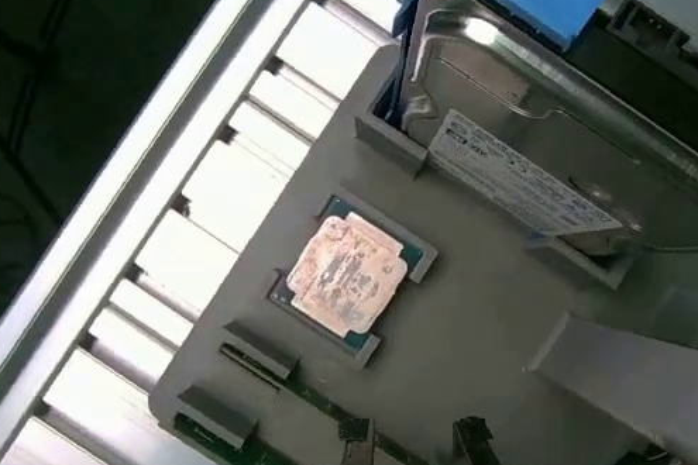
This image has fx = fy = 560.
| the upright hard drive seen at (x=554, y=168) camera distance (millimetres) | 153 |
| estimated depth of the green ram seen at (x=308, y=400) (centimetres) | 24 |
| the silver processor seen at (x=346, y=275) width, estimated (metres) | 0.04 |
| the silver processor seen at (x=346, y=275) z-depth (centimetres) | 24 |
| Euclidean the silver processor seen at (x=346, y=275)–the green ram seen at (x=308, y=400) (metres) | 0.06 |
